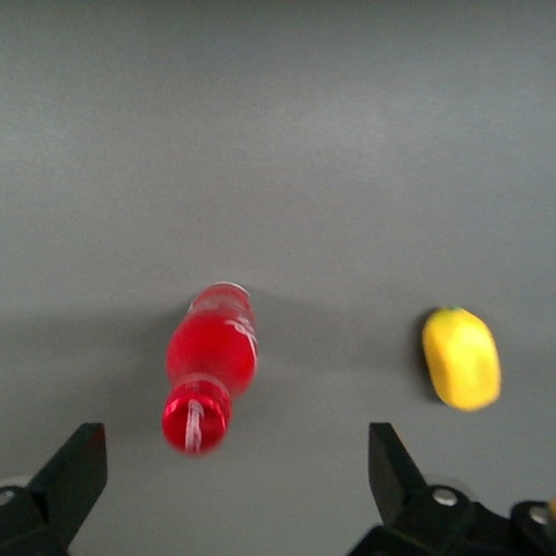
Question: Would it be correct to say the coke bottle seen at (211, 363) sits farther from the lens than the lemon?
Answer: no

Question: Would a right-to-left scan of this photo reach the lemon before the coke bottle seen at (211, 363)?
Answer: yes

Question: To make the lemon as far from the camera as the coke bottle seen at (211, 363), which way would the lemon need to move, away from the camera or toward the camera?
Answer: toward the camera

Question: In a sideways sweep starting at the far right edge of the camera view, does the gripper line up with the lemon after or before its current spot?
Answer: before

